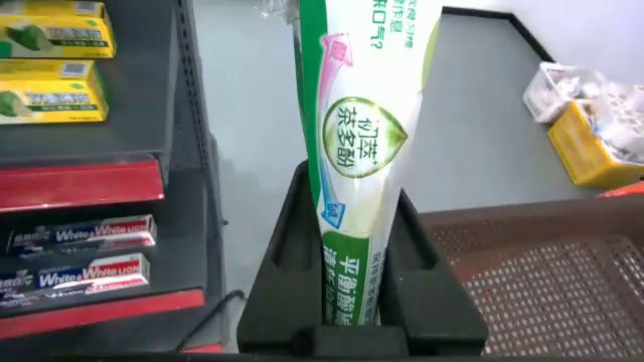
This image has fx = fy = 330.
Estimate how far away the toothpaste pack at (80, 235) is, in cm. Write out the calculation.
True size ≈ 5.3 cm
Opposite edges: (79, 223), (82, 250)
Size in pixels = √((82 - 79)² + (250 - 223)²) = 27 px
Distance from the camera = focal length × true size / size in pixels = 330 × 5.3 / 27 = 64.8 cm
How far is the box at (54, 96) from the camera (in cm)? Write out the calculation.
True size ≈ 5.6 cm
Opposite edges: (54, 60), (54, 122)
Size in pixels = 122 - 60 = 62 px
Distance from the camera = focal length × true size / size in pixels = 330 × 5.6 / 62 = 29.8 cm
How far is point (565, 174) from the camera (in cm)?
175.8
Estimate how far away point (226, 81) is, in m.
1.696
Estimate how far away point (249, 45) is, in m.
1.850
